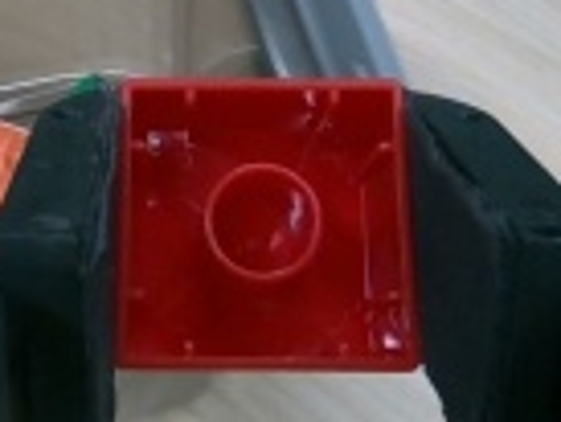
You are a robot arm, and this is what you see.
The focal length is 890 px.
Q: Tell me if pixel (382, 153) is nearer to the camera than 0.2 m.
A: Yep
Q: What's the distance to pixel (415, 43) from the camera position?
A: 0.33 m
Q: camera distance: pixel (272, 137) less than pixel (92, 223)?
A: Nope
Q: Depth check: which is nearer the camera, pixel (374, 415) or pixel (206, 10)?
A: Pixel (206, 10)
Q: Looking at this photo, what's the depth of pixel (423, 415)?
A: 0.28 m
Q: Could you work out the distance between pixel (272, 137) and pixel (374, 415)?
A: 0.19 m
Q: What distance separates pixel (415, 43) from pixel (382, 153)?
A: 0.24 m
